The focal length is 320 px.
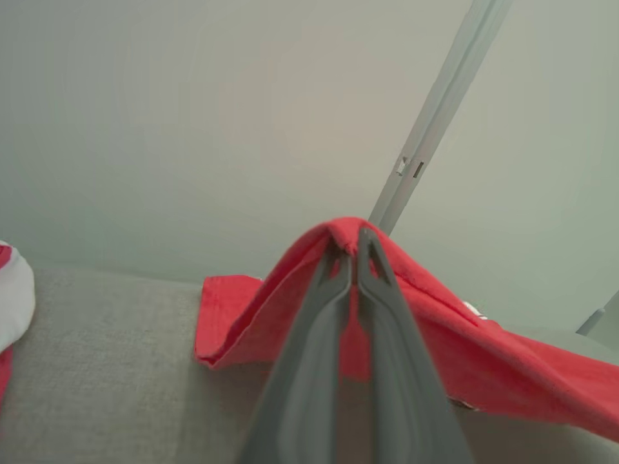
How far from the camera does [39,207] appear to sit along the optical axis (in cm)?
53.9

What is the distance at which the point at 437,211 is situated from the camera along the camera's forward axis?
2.235ft

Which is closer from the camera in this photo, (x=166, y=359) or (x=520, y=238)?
(x=166, y=359)

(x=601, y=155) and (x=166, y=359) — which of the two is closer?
(x=166, y=359)

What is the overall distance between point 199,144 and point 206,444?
1.430 ft

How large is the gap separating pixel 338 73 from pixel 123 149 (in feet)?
1.18

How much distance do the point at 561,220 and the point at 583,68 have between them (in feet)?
1.25

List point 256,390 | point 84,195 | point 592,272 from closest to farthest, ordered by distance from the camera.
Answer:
point 256,390 < point 84,195 < point 592,272

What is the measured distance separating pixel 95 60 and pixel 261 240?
1.236ft

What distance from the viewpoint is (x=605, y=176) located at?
708 millimetres

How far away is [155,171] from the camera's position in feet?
1.76

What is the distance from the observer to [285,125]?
530 millimetres

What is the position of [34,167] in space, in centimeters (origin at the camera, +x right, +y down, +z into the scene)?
(-41.9, -9.8, 50.7)

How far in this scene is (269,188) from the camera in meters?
0.58

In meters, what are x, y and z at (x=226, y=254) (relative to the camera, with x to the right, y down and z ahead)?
(-0.162, 0.045, 0.646)

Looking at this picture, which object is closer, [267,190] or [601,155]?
[267,190]

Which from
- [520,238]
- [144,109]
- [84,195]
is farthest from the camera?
[520,238]

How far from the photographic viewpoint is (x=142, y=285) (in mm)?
323

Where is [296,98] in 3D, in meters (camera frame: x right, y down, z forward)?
(-0.021, -0.216, 0.509)

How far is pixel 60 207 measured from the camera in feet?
1.79

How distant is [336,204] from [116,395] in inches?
18.68

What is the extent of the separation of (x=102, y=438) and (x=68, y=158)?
46.2 cm

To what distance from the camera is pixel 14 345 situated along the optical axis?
8.95 inches
